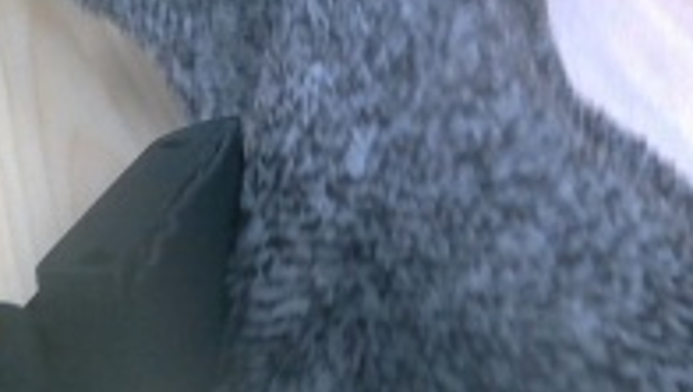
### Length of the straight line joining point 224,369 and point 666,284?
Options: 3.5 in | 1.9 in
1.9 in

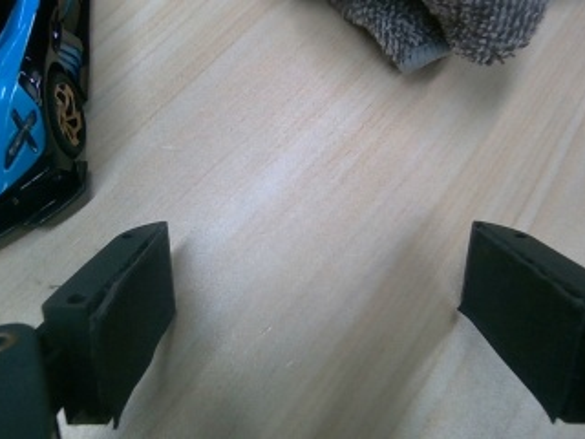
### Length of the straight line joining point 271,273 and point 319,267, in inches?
0.5 in.

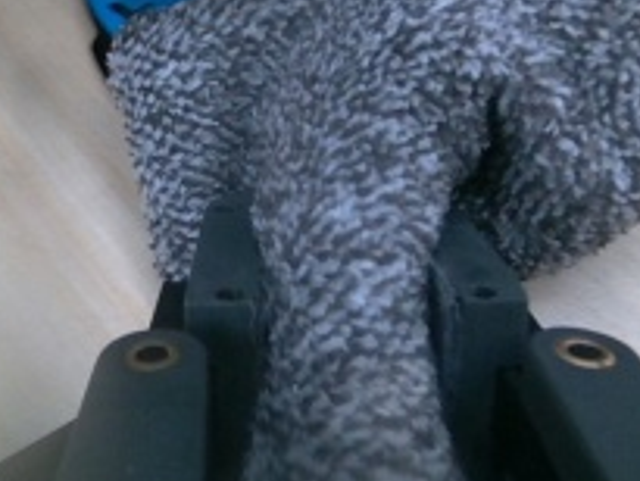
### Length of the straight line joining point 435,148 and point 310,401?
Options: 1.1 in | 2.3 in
1.1 in

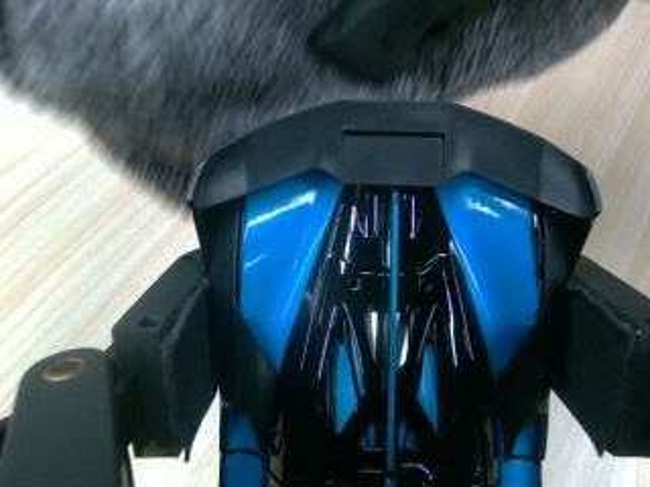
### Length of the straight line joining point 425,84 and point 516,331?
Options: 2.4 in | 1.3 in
2.4 in

